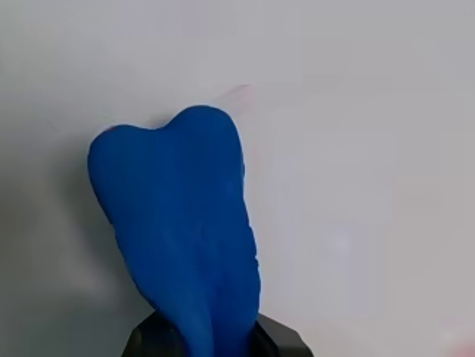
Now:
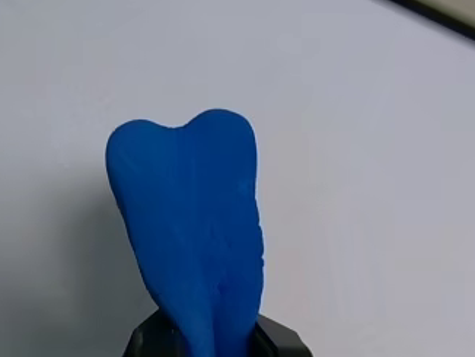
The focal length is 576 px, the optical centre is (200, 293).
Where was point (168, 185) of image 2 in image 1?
moved
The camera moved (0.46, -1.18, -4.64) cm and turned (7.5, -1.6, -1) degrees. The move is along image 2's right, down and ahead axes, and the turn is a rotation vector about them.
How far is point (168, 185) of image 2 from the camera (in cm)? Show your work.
In image 1: it moved, so can't triangulate
Depth ≈ 11.5 cm
